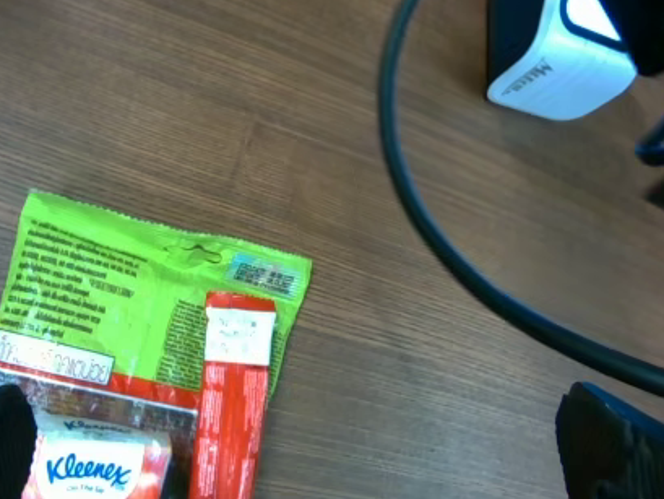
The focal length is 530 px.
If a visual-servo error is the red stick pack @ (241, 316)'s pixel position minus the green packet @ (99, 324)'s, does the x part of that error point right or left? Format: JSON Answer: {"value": "right"}
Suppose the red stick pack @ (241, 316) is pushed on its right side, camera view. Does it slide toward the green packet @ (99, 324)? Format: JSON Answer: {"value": "yes"}
